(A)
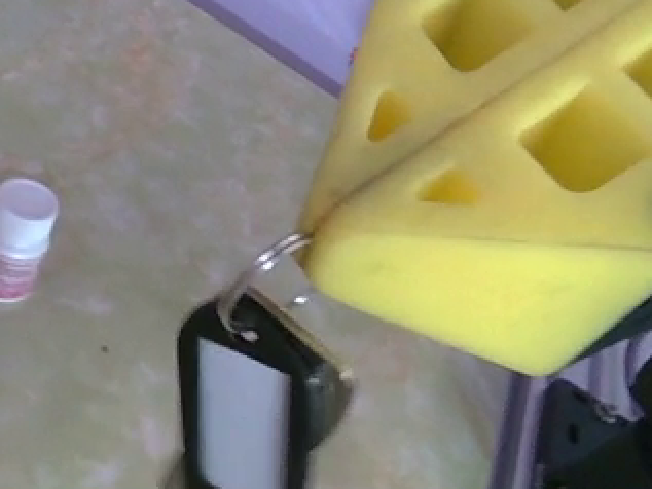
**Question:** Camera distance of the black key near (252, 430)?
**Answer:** 100 mm

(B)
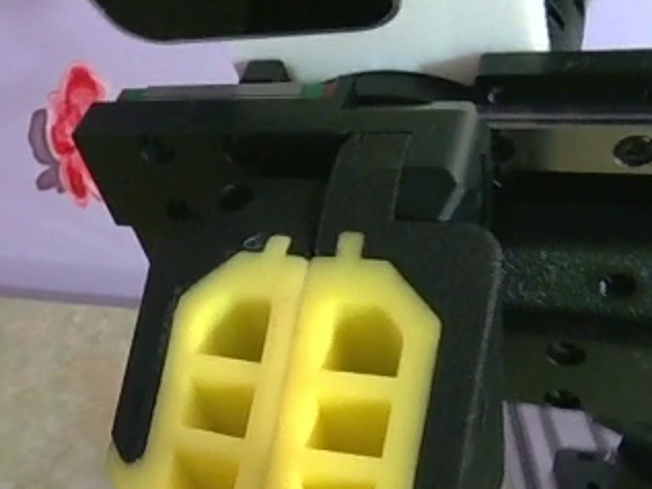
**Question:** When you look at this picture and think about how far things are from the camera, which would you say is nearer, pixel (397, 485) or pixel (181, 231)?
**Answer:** pixel (397, 485)

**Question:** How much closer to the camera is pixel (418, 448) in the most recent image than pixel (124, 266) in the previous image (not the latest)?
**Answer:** 294 mm

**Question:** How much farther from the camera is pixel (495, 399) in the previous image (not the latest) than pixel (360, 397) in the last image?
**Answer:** 369 mm

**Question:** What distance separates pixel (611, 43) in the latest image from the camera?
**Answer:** 644 mm

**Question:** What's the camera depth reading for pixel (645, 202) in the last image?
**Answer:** 137 mm

